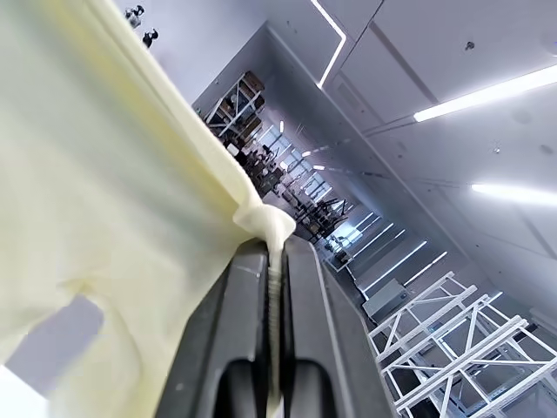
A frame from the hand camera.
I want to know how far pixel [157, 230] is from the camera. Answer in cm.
10.3
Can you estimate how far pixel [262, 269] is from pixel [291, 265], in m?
0.008
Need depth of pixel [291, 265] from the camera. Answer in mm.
71
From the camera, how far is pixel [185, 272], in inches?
4.1
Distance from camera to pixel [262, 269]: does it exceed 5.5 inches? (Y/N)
N
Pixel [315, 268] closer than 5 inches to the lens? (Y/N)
Y
